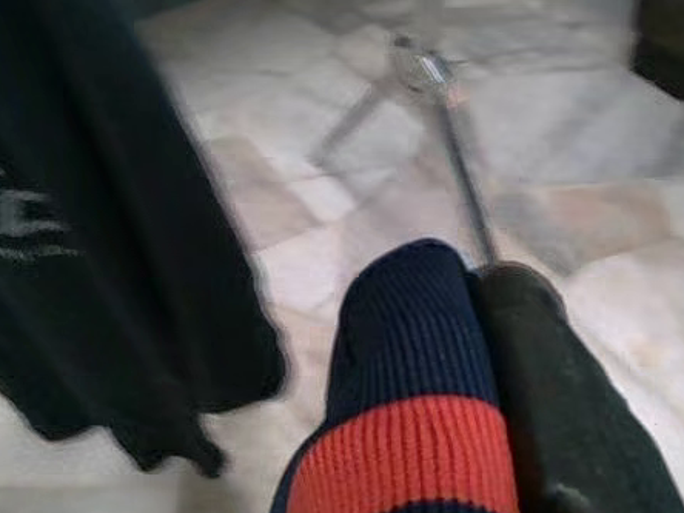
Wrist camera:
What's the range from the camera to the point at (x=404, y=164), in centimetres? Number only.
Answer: 101.9
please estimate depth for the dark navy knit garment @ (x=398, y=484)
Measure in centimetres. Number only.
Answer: 6.0
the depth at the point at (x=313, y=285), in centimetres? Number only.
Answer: 88.7
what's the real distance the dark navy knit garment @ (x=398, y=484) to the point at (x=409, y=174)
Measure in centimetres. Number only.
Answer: 96.3
